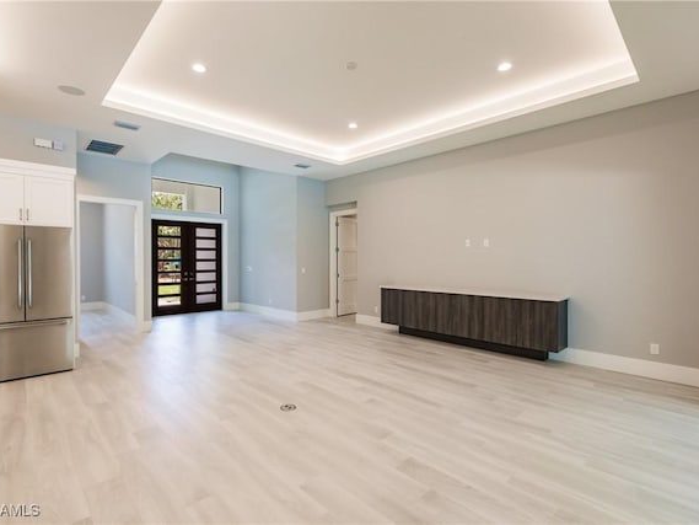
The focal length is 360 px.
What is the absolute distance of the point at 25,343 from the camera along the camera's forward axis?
4.17 metres

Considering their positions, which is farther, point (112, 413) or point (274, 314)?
point (274, 314)

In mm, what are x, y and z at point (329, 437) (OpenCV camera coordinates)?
(-151, 1340, 2801)

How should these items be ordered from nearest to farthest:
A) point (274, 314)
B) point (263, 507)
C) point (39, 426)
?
point (263, 507) < point (39, 426) < point (274, 314)

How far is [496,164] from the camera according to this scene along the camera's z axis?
542cm

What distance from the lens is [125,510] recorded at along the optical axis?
197 cm

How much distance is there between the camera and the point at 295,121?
5.37 m

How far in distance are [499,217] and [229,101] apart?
408 cm

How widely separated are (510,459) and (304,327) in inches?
197

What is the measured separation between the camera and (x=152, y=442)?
8.89 feet

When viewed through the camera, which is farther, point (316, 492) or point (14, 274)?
point (14, 274)

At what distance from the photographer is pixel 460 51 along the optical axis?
3530 mm

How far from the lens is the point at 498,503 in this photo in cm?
206

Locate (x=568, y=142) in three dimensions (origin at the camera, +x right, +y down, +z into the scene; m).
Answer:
(2.82, -1.55, 4.71)

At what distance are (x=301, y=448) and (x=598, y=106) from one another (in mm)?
4747

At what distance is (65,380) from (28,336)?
702mm

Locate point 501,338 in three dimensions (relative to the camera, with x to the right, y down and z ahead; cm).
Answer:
(207, 103, 496)

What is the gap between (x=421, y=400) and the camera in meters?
3.52

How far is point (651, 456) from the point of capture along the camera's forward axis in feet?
8.29

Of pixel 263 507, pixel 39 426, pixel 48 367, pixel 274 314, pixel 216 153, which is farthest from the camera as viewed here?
pixel 274 314

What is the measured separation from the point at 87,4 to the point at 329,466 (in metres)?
3.52

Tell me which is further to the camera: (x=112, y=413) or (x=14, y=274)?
(x=14, y=274)

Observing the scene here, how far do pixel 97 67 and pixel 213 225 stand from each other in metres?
6.29
